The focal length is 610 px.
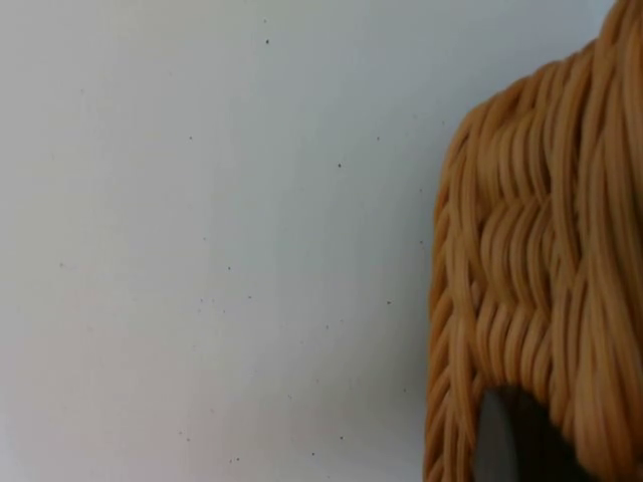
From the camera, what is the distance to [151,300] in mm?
183

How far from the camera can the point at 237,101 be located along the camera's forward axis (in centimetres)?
20.0

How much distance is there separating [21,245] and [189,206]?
0.048 m

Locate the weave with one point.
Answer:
(543, 272)

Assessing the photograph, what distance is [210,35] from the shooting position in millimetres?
194

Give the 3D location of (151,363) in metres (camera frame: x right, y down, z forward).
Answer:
(-0.052, 0.033, 0.184)

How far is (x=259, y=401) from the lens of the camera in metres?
0.206

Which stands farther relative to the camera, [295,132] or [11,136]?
[295,132]

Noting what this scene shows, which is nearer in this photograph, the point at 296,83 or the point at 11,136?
the point at 11,136

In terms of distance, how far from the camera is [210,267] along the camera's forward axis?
194mm

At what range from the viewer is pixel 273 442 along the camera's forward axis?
0.209m

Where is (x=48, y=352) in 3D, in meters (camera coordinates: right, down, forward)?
(-0.074, 0.027, 0.166)

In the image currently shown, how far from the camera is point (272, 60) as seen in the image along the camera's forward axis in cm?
20.8

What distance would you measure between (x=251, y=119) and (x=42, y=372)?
99 mm

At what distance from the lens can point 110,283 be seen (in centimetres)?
17.6
